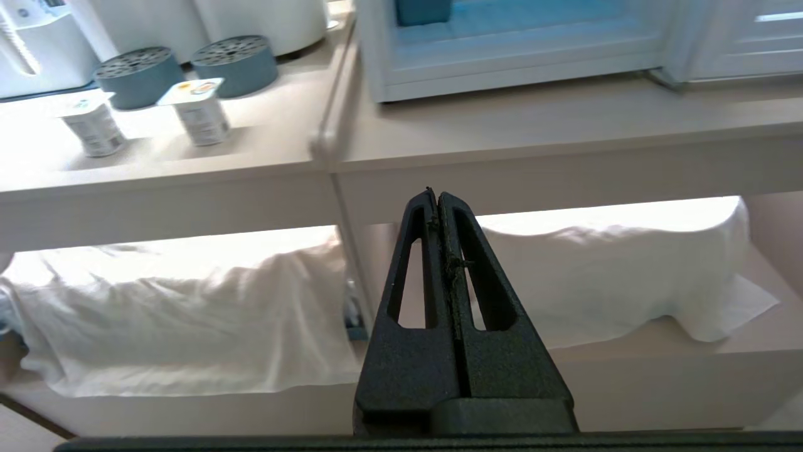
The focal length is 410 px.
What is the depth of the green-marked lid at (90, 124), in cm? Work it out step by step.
Actual size ≈ 7.9 cm
Edges: (82, 92), (99, 156)
Size in the image = √((99 − 82)² + (156 − 92)²) = 66 px
Distance = focal length × actual size ÷ size in the image = 410 × 7.9 ÷ 66 = 49.1 cm
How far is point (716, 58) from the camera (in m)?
0.439
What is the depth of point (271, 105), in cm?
56.9
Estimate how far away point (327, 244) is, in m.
0.763
